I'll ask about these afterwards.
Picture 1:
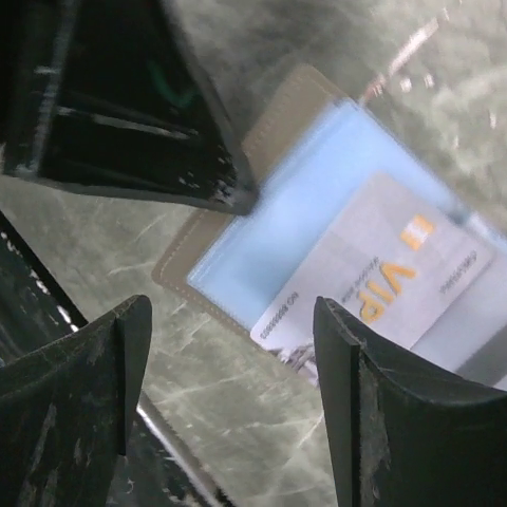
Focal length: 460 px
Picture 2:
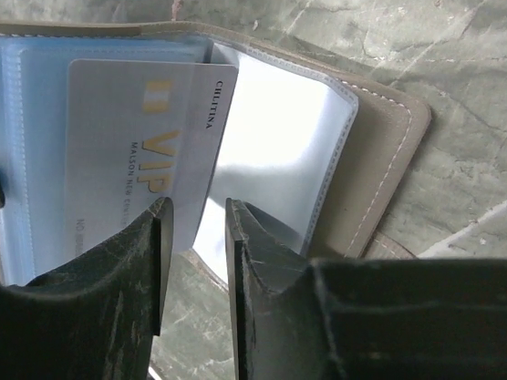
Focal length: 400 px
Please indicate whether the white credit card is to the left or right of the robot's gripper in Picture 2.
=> left
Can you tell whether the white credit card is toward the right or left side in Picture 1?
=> right
